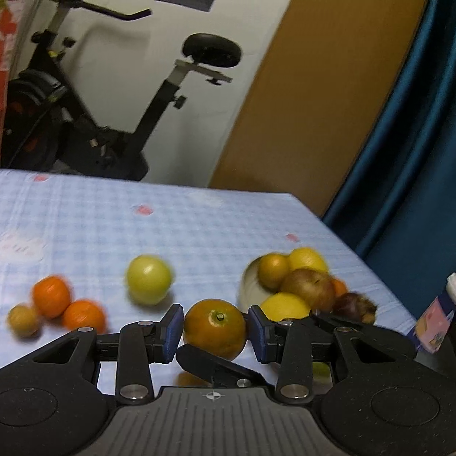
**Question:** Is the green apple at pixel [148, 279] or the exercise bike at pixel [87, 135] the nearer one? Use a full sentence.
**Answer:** Looking at the green apple at pixel [148, 279] and the exercise bike at pixel [87, 135], what sits nearer the lens is the green apple.

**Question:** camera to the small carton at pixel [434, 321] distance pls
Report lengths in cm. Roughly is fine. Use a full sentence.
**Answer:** Looking through the camera, the small carton at pixel [434, 321] is about 28 cm away.

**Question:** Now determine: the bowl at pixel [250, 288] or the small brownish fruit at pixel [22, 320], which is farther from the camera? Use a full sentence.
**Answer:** Depth comparison of the bowl at pixel [250, 288] and the small brownish fruit at pixel [22, 320]: the farther is the bowl.

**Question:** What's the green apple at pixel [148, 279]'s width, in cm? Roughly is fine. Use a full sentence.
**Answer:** The span of the green apple at pixel [148, 279] from edge to edge is 4 cm.

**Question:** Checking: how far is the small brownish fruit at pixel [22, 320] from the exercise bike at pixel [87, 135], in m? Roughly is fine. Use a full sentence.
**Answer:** The small brownish fruit at pixel [22, 320] and the exercise bike at pixel [87, 135] are 0.89 m apart.

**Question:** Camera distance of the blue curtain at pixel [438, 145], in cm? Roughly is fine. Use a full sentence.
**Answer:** Seen from the camera, the blue curtain at pixel [438, 145] lies at a depth of 43 cm.

